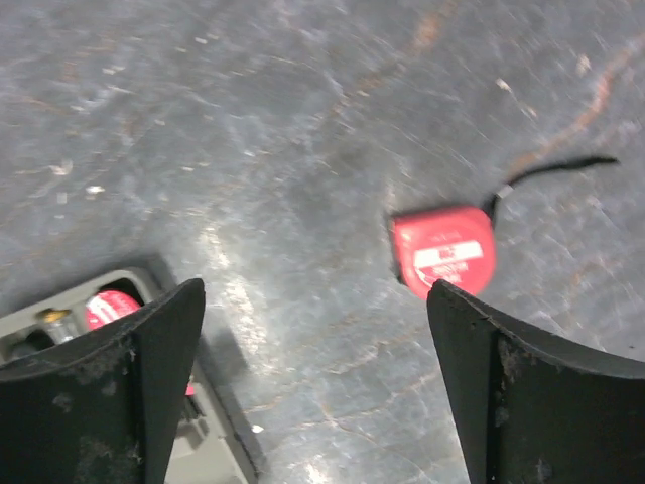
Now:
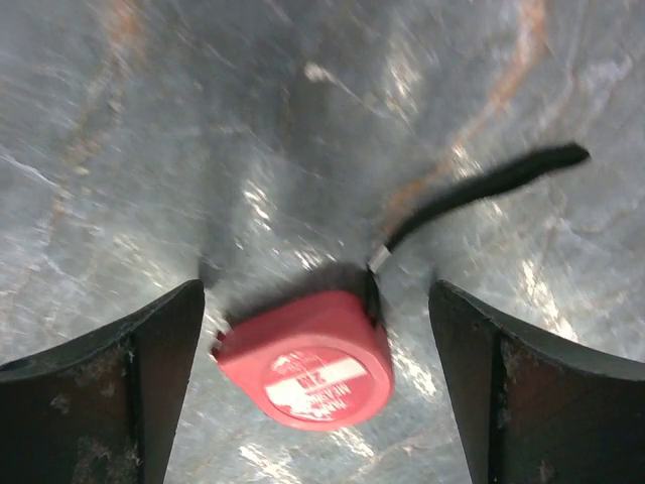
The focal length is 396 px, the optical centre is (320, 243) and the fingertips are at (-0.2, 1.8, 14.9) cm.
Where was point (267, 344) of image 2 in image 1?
[432, 220]
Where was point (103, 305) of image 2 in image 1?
[329, 176]
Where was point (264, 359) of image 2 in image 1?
[426, 229]
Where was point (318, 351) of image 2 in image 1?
[461, 231]
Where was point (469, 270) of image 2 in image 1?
[543, 219]
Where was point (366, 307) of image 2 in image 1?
[490, 216]
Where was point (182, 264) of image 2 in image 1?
[386, 166]
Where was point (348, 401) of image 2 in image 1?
[463, 277]
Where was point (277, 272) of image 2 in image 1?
[439, 189]
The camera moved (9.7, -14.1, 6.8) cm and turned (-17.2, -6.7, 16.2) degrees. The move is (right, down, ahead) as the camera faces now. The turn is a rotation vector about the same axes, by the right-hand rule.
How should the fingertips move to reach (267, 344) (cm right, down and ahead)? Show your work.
In image 1: (432, 220)
Lens distortion: small
With the camera's turn undone = (432, 220) rotated by (17.2, 6.7, -16.2) degrees = (465, 50)
Disparity in y = 50 - 344 = -294 px
Pixels from centre = 50 - 243 = -193 px
Depth = (focal length × move down - pixels from centre × move ahead) / disparity = (396 × (-14.1) - (-193) × 6.8) / (-294) = (-5583.6 - (-1312.4)) / (-294) = -4271.2 / (-294) = 14.5 cm
Right of the camera = (x - centre x) × depth / focal length = (267 - 320) × 14.5 / 396 = -1.9 cm
Down from the camera = (y - centre y) × depth / focal length = (344 - 243) × 14.5 / 396 = 3.7 cm
From the fingertips = (right, down, depth) - fingertips = (-1.9, 3.7, 14.5) - (-0.2, 1.8, 14.9) = (-1.7, 1.9, -0.4) cm
If I closed now, would that point be between the fingertips? yes
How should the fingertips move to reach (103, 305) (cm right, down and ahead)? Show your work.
In image 1: (329, 176)
Lens distortion: small
With the camera's turn undone = (329, 176) rotated by (17.2, 6.7, -16.2) degrees = (339, 37)
Disparity in y = 37 - 305 = -268 px
Pixels from centre = 37 - 243 = -206 px
Depth = (focal length × move down - pixels from centre × move ahead) / disparity = (396 × (-14.1) - (-206) × 6.8) / (-268) = (-5583.6 - (-1400.8)) / (-268) = -4182.8 / (-268) = 15.6 cm
Right of the camera ≈ -8.7 cm
Down from the camera ≈ 2.4 cm
From the fingertips = (right, down, depth) - fingertips = (-8.7, 2.4, 15.6) - (-0.2, 1.8, 14.9) = (-8.5, 0.6, 0.7) cm
If I closed now, would that point be between the fingertips? no
